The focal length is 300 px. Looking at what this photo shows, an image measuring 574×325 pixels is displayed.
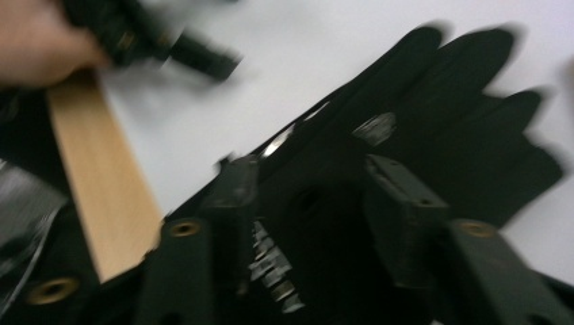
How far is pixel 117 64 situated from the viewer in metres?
0.164

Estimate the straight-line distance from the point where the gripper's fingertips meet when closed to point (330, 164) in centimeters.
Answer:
3.9

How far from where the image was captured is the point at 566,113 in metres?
0.164

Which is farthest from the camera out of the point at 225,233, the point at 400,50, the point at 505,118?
the point at 400,50

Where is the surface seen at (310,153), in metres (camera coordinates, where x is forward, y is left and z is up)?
(0.157, -0.013, 0.005)

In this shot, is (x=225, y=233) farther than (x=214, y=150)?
No

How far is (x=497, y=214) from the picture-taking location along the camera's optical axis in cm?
12.3

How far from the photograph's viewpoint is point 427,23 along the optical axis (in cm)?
21.0

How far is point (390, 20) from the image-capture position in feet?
0.709

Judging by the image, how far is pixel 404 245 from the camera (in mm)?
73

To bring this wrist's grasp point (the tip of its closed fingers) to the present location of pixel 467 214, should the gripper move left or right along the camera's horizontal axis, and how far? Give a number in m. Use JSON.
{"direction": "right", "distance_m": 0.068}

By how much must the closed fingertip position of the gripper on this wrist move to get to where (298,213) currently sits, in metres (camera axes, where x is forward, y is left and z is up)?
(0.021, 0.003, -0.017)

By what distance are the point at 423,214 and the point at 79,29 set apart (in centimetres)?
20.8

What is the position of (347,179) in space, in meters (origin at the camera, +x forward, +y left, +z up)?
(0.141, -0.029, -0.008)

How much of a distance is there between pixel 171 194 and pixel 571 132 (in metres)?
0.228

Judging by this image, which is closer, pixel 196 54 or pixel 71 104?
pixel 196 54

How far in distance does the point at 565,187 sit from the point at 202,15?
272 millimetres

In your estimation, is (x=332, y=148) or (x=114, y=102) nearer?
(x=332, y=148)

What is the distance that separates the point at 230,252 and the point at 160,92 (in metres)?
0.179

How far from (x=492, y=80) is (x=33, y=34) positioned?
26.7 cm

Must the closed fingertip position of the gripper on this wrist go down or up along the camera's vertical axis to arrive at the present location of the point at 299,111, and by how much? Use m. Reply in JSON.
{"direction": "up", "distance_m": 0.039}

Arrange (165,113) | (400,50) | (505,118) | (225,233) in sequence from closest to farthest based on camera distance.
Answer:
1. (225,233)
2. (505,118)
3. (400,50)
4. (165,113)

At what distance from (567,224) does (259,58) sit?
0.665 ft

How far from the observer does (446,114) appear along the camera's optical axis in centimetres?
15.5

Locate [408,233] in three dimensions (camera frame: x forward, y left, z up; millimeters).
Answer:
(71, -30, -17)

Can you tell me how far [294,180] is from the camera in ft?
0.478

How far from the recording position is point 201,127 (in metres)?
0.197
